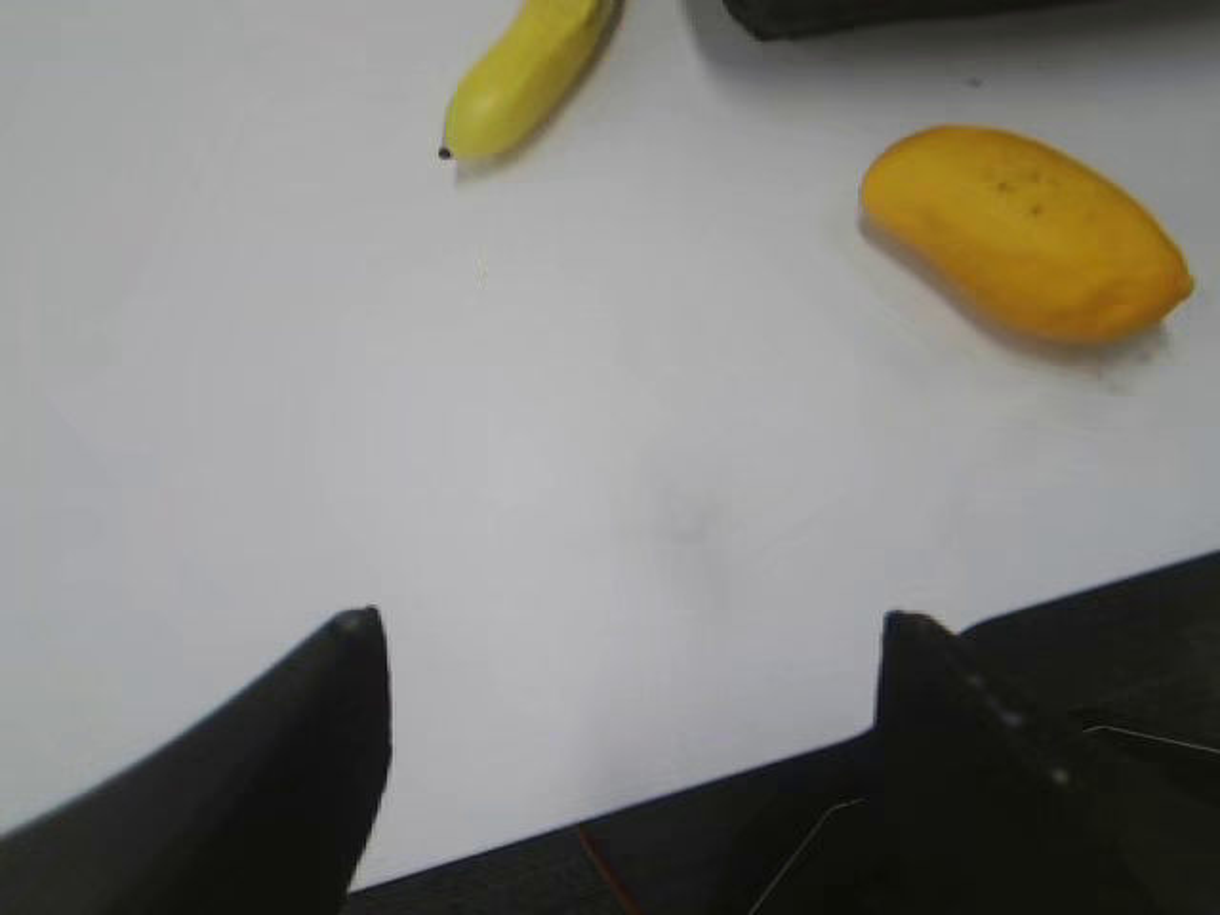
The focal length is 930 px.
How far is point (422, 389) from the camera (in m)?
0.42
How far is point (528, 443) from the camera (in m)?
0.41
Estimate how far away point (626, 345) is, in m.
0.43
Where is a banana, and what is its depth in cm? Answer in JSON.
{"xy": [523, 79], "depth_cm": 43.0}
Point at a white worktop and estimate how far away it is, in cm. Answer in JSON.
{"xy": [572, 479], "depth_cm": 40.4}
